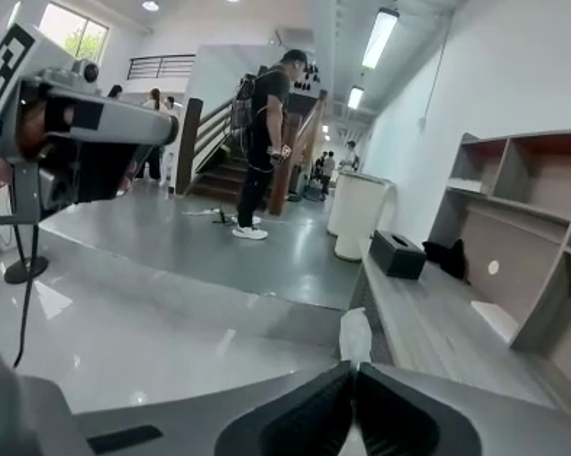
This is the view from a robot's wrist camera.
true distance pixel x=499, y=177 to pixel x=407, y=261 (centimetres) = 40.8
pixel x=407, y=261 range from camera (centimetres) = 59.3
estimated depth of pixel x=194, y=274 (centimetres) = 131.1
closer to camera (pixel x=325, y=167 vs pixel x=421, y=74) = pixel x=421, y=74
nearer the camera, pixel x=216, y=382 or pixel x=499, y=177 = pixel x=499, y=177
